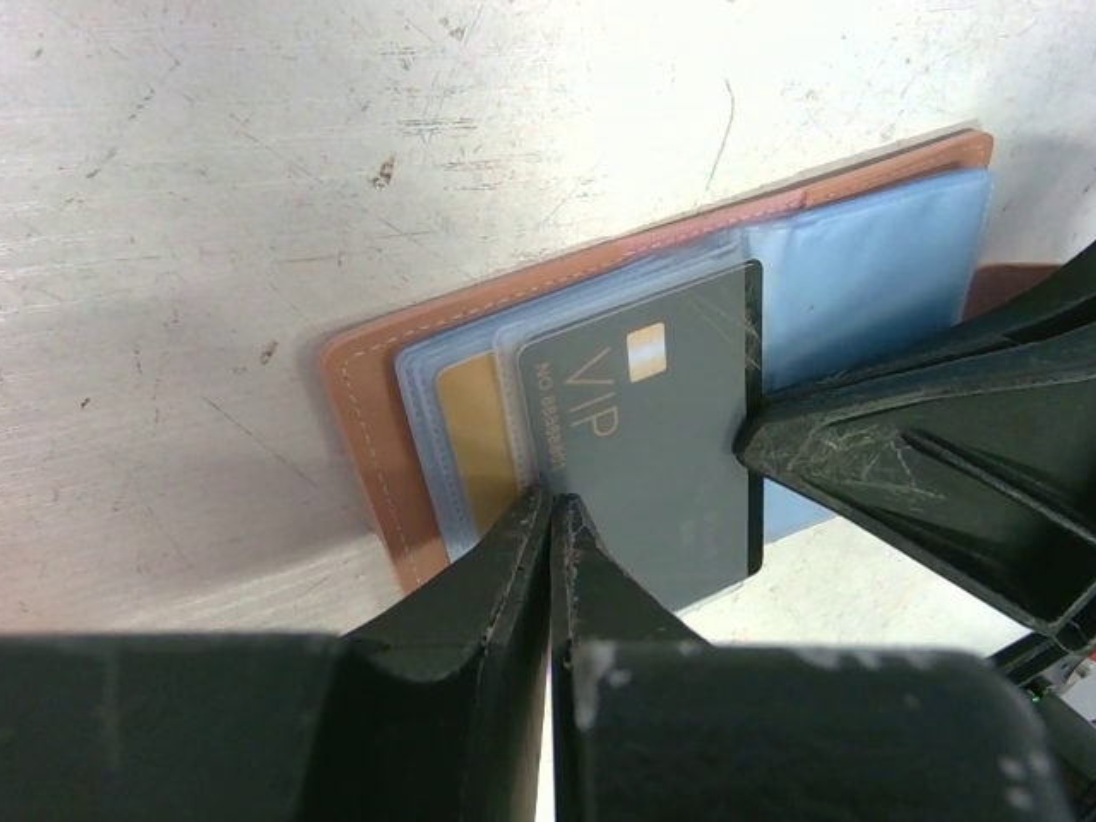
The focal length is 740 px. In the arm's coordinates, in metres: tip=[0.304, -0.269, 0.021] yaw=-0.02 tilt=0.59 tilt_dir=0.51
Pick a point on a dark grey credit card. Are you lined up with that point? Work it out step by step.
Dark grey credit card: pixel (643, 372)
Going straight down, the gripper lands at: (521, 468)
Error right in the image ≈ 0.026 m
Error up in the image ≈ 0.020 m
Image right, in the arm's axes = (cos(yaw), sin(yaw)) = (cos(-0.02), sin(-0.02)) = (1.000, -0.020)
Image up, in the arm's axes = (-sin(yaw), cos(yaw)) = (0.020, 1.000)
Move = error right × image right + error up × image up = 0.026 × (1.000, -0.020) + 0.020 × (0.020, 1.000) = (0.026, 0.019) m
Target = tip + move = (0.304, -0.269) + (0.026, 0.019) = (0.330, -0.250) m
Distance to move = √(0.026² + 0.019²) = 0.032 m
Lined up (within 0.02 m)? 0.032 ≥ 0.02, so no
